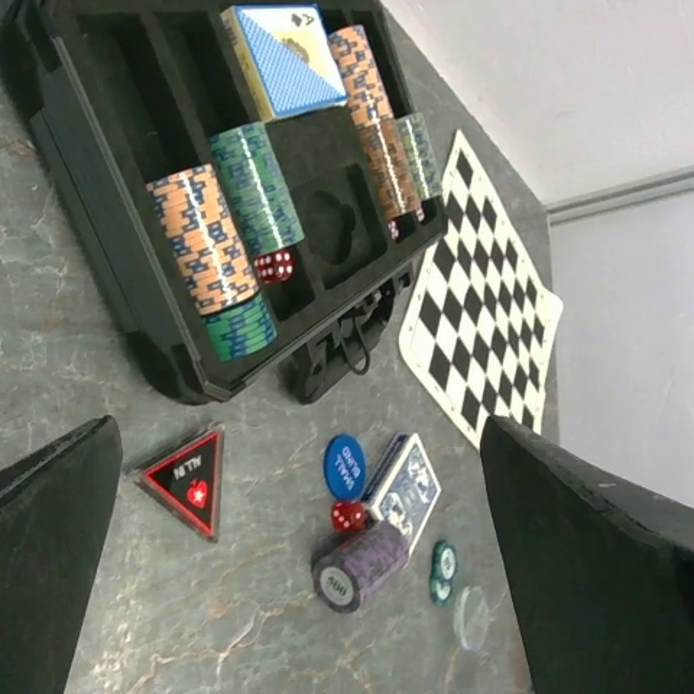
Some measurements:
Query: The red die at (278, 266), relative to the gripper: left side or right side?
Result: Left
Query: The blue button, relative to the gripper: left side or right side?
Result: Right
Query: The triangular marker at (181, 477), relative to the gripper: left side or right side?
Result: Left
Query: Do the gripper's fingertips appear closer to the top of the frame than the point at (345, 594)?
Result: Yes
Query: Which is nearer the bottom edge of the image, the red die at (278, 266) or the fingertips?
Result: The fingertips
